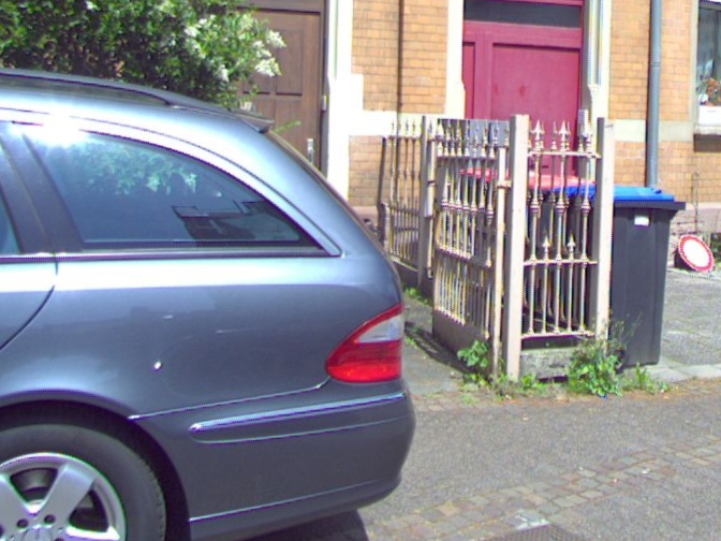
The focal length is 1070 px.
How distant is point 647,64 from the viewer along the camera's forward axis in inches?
389

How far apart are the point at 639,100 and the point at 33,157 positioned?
7977mm

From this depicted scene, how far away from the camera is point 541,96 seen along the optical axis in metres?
9.85

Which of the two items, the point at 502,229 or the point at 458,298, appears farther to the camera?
the point at 502,229

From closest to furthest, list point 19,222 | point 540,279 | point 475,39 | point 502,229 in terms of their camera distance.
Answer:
1. point 19,222
2. point 540,279
3. point 502,229
4. point 475,39

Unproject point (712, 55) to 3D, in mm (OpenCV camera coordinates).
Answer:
(3943, -2293, 11511)

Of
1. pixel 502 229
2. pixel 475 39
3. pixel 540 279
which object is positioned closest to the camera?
pixel 540 279

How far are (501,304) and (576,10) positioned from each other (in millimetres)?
4033

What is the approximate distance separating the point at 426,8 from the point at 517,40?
3.44ft

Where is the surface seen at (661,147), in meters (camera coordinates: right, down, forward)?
(2.99, -1.17, 10.32)

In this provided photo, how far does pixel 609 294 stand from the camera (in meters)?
5.99

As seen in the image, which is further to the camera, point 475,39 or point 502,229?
point 475,39

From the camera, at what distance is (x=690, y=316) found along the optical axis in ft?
26.3

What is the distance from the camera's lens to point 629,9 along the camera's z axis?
9.71 m

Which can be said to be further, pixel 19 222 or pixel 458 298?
pixel 458 298

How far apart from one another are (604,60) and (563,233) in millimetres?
4398

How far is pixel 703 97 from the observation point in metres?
10.9

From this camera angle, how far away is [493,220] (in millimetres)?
5880

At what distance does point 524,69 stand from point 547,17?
1.09 metres

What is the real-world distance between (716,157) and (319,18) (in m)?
4.50

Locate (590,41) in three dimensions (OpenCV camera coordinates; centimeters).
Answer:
(219, -207, 980)

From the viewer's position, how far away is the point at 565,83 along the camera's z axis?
32.5 feet

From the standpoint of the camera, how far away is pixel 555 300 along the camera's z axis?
261 inches
